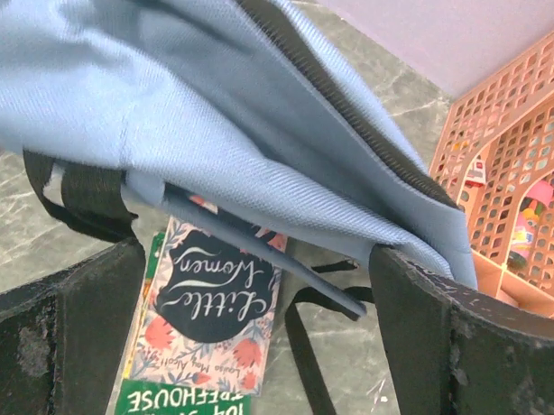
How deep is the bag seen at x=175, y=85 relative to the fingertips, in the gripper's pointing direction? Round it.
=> 3 cm
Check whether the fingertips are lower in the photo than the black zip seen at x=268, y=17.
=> yes
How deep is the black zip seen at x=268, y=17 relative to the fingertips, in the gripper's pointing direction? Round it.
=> 3 cm
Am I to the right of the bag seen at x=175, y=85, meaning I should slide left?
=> yes
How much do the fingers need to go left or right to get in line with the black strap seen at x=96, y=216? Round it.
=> left 6 cm
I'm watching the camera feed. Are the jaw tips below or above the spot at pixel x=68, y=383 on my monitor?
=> above
